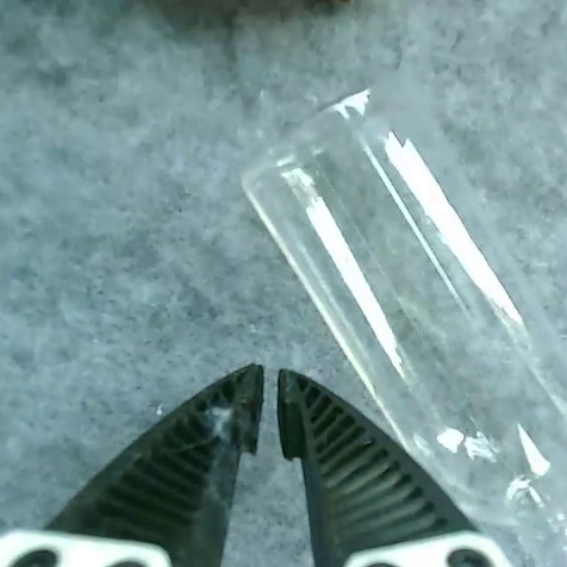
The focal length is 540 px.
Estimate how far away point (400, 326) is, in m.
0.138
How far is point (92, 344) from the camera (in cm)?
12.2
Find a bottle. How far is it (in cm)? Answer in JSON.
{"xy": [363, 200], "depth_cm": 13.7}
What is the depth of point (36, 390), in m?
0.119
